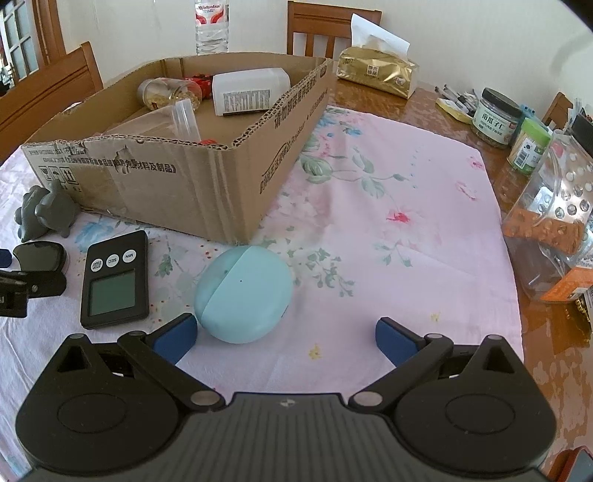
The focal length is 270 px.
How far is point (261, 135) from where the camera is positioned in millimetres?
137

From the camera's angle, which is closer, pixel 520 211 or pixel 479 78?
pixel 520 211

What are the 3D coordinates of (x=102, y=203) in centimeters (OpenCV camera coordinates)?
(-14.7, -4.1, 18.1)

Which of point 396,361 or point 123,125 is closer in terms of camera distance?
point 396,361

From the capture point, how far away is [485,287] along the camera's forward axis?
0.163m

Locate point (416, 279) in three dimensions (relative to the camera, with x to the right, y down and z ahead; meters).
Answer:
(0.086, 0.016, 0.168)

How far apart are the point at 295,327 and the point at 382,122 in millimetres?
279

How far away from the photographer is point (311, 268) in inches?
6.75

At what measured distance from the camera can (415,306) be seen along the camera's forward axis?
0.512 feet

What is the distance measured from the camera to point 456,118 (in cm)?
34.4

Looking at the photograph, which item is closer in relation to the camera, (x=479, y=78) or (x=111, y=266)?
(x=111, y=266)

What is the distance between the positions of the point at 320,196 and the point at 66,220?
0.716 ft

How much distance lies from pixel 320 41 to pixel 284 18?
20.3 cm

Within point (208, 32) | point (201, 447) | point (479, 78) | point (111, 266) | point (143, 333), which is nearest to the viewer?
point (201, 447)

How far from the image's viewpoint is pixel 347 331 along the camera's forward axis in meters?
0.147

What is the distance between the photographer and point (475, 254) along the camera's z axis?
0.181 m

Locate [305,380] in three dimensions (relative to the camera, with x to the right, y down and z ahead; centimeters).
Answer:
(1.0, 6.4, 13.1)

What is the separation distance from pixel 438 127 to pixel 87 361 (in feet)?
1.415

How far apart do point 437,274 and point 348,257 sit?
0.216 feet

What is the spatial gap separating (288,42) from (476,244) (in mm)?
1138

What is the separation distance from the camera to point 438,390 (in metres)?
0.054

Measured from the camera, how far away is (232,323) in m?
0.124

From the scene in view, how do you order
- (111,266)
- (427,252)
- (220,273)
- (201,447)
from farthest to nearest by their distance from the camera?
(427,252)
(111,266)
(220,273)
(201,447)
